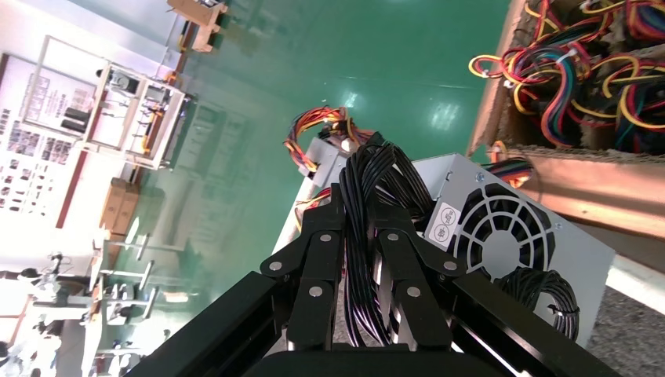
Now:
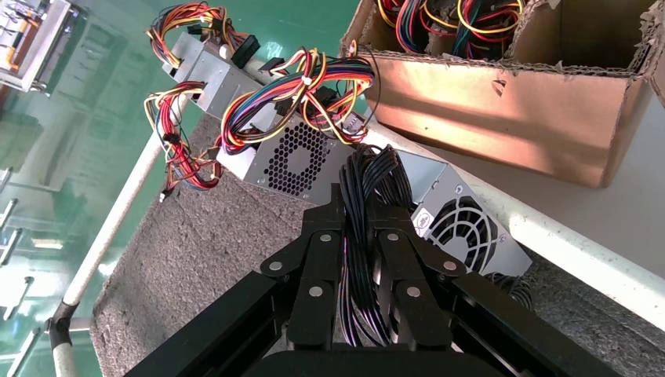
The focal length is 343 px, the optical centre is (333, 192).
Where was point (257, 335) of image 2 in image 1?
on the gripper
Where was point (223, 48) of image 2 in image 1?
[346, 141]
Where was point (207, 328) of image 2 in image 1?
on the gripper
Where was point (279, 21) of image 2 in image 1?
[360, 76]
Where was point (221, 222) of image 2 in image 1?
hidden
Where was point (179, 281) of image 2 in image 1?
hidden
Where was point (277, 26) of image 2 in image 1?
[359, 81]
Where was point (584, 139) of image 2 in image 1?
out of view
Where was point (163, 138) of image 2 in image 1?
hidden
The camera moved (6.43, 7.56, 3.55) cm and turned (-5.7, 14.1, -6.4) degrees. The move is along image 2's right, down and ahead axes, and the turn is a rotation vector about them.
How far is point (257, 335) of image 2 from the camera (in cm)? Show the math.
Match in image 1: it moves with the camera, so can't triangulate
Depth ≈ 9.6 cm
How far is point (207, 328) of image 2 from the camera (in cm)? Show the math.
Match in image 1: it moves with the camera, so can't triangulate
Depth ≈ 8.4 cm
